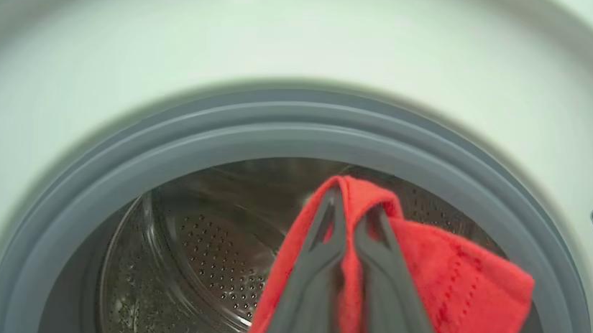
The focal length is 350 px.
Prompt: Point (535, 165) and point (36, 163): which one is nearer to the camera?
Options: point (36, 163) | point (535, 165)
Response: point (535, 165)

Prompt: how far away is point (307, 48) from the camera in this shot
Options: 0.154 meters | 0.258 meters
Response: 0.154 meters

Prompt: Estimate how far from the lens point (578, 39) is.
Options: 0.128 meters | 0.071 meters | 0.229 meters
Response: 0.128 meters

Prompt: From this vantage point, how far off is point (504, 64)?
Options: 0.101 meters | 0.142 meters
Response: 0.142 meters

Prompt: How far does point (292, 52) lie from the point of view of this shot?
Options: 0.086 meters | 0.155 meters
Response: 0.155 meters

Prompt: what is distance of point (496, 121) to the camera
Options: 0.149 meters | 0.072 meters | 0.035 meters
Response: 0.149 meters

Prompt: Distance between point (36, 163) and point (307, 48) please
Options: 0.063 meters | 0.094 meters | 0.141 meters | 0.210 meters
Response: 0.141 meters

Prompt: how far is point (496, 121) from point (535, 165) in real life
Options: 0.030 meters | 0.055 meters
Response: 0.030 meters

